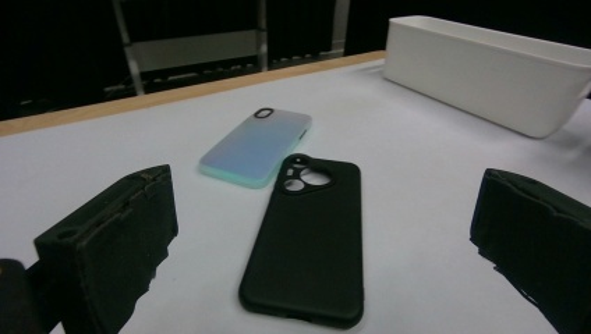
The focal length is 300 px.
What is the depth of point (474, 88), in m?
0.410
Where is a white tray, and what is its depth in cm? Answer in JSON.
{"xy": [513, 78], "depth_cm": 36.8}
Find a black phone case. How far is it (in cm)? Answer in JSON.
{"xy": [303, 280], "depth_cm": 19.3}
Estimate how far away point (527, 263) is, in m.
0.072
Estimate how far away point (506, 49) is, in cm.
36.3
